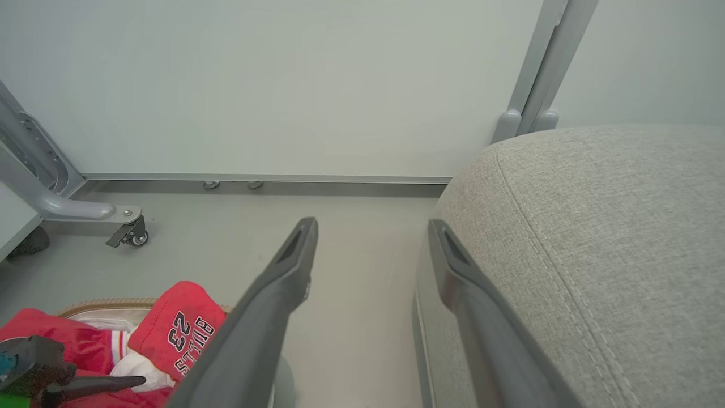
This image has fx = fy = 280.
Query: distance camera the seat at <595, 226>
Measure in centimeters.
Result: Looks like 16.2 centimeters.
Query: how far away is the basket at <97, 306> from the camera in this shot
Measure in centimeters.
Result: Roughly 32.7 centimeters.
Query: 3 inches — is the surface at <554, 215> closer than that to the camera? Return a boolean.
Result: False
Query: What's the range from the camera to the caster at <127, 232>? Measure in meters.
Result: Looks like 0.533 meters.
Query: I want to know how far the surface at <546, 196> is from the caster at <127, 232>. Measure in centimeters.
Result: Close to 68.4 centimeters.
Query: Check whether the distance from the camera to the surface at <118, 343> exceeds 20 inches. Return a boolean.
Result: False
